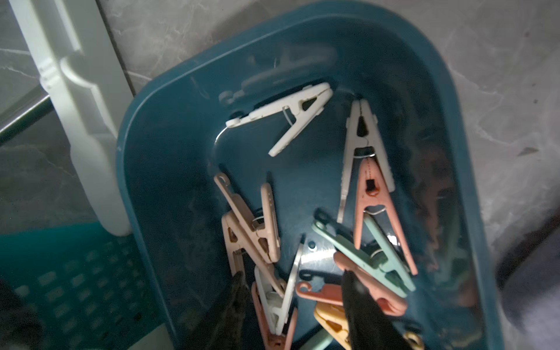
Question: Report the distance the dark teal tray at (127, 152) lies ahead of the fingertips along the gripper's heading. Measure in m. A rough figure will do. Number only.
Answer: 0.04

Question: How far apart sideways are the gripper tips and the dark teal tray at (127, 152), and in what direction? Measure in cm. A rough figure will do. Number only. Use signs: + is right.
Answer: -9

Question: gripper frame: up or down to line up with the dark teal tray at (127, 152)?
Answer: up

